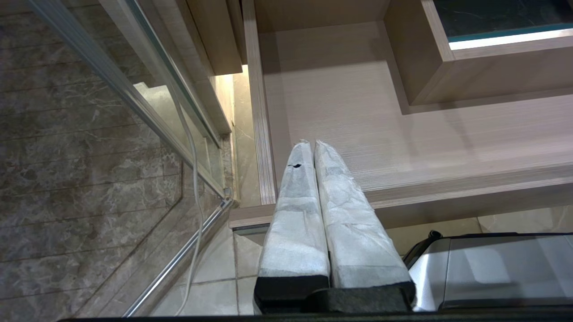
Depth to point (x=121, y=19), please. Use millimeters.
290
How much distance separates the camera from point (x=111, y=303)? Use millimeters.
592
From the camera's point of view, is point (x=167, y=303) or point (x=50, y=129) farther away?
point (x=50, y=129)
